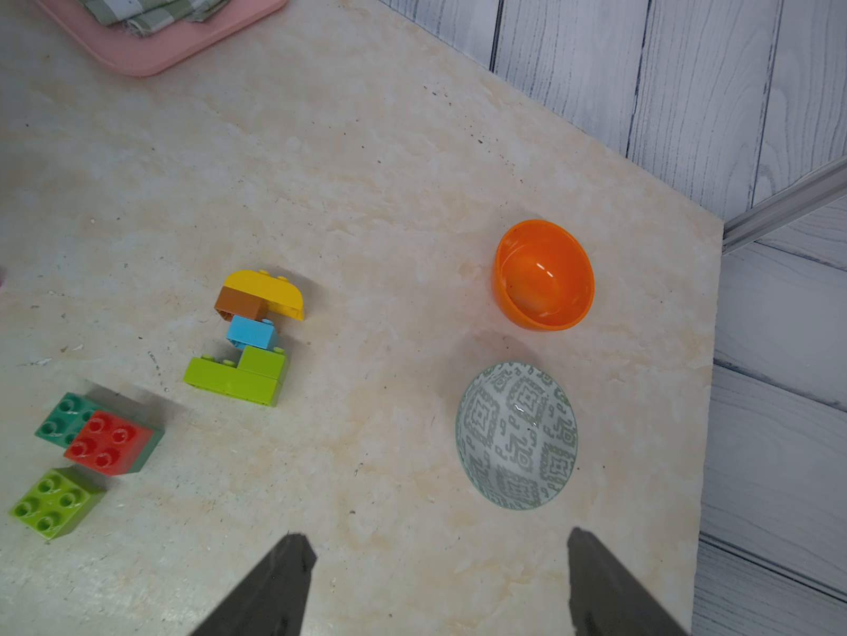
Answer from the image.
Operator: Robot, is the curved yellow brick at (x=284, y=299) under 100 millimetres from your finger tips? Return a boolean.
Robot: false
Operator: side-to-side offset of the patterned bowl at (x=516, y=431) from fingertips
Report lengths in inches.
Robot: 2.8 inches to the right, roughly.
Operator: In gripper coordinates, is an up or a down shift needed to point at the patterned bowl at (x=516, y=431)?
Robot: You'd move down.
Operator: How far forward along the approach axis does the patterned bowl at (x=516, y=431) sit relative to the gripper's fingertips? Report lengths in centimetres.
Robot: Roughly 21.1 centimetres ahead of the tips.
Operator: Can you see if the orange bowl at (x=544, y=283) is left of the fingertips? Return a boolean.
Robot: false
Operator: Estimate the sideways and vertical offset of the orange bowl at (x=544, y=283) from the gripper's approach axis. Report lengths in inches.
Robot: It's 4.3 inches to the right and 1.4 inches down.
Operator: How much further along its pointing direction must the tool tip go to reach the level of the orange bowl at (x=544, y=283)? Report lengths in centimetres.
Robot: It's 30.7 centimetres.
